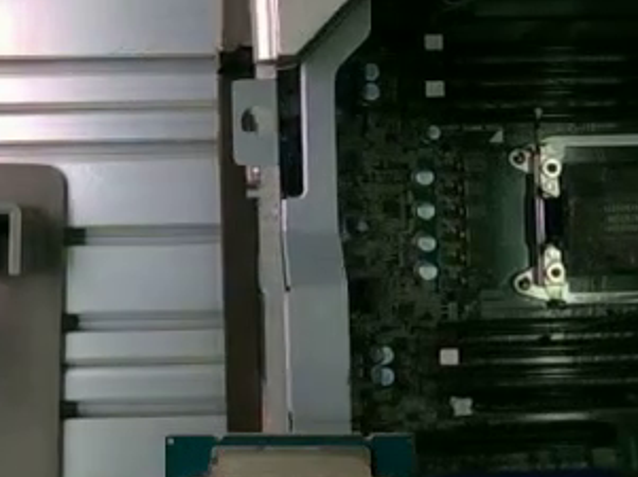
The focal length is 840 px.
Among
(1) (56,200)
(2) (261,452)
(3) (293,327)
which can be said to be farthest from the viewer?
(1) (56,200)

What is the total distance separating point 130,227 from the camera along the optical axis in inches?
15.09

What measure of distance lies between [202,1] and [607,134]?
0.194m

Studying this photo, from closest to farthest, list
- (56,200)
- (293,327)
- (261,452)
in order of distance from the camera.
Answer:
(261,452)
(293,327)
(56,200)

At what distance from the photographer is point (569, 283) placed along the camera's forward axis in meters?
0.387

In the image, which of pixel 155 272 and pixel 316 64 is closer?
pixel 316 64

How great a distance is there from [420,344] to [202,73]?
159 mm

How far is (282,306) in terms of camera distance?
0.228 metres

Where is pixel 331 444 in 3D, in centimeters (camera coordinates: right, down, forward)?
(0.2, 3.9, 16.2)

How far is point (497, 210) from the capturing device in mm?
384

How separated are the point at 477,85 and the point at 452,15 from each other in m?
0.033

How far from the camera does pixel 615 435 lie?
39.0cm

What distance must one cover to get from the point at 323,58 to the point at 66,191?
0.611 feet

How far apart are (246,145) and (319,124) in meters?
0.021

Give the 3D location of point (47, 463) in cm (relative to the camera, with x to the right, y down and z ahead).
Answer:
(-12.3, 10.2, 37.4)

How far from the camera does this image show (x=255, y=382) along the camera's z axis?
37.1cm

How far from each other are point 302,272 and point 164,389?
0.182 metres

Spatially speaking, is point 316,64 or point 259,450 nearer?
point 259,450

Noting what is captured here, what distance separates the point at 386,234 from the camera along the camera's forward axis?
0.379m

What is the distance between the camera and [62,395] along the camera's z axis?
38.0 cm

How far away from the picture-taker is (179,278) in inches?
15.19

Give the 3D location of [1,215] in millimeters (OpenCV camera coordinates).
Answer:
(-131, -10, 337)
